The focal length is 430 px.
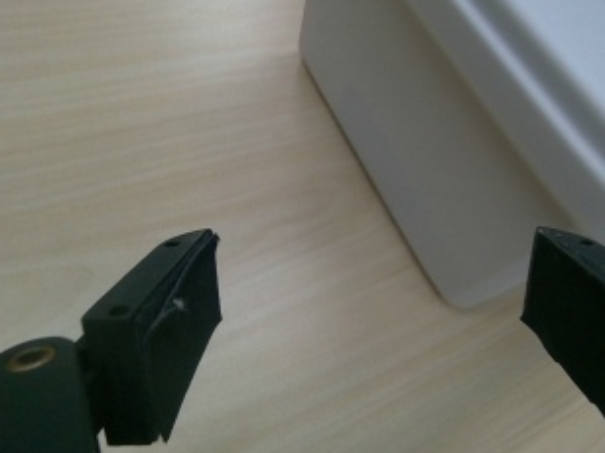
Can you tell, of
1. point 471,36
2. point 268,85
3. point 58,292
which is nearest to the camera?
point 471,36

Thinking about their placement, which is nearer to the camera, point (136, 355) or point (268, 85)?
point (136, 355)

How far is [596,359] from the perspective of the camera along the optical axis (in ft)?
0.238

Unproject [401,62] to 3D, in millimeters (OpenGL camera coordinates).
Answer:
(47, 78, -200)

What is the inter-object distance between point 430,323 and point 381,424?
6.2cm

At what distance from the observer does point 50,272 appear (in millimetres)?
211

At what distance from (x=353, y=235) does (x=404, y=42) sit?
109 mm

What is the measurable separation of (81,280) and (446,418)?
0.194 metres

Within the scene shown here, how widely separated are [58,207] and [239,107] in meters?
0.118

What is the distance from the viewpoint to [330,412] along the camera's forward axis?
20.7 cm

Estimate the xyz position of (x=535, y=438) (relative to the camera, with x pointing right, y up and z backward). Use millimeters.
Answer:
(124, -113, -219)

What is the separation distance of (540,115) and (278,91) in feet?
0.614

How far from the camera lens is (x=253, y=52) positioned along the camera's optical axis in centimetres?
30.0

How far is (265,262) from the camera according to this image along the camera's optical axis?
0.233 meters

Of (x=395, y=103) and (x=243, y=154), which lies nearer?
(x=395, y=103)

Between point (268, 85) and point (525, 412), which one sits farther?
point (268, 85)

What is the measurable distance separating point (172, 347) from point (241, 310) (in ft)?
0.479

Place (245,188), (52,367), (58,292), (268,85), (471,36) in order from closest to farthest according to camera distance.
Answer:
(52,367), (471,36), (58,292), (245,188), (268,85)

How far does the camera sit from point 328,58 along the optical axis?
261mm

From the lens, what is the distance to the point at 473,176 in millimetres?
179

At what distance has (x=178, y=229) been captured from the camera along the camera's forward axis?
0.233m

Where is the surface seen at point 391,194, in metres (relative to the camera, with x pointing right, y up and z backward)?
(0.052, 0.019, -0.245)

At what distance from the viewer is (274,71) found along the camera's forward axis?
299mm
